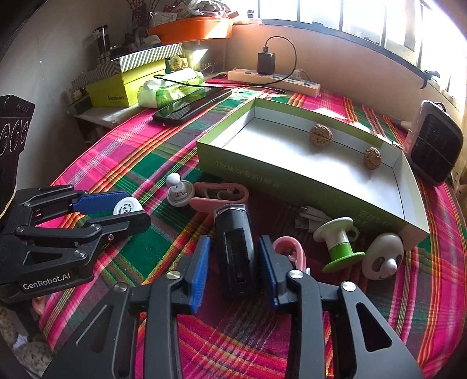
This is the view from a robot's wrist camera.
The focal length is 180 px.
Q: Suppose someone exchanges the positions of the green-and-white spool and the phone; where would the green-and-white spool sit relative to the phone in the photo, left or right?
(A) right (B) left
A: B
Q: Where, right or left, would the green-and-white spool be in a top-bottom flipped copy of the picture?
(A) right (B) left
A: A
Q: If the green-and-white spool and the phone were towed in a line straight toward the camera, would the green-and-white spool be in front?
(A) no (B) yes
A: B
